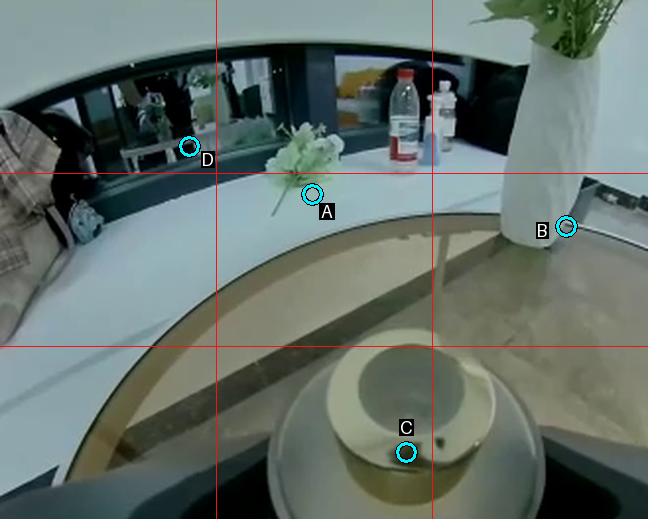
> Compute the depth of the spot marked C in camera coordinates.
0.063 m
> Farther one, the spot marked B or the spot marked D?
The spot marked D
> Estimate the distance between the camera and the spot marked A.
0.621 m
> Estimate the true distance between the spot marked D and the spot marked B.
0.809 m
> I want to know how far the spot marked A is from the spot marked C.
0.589 m
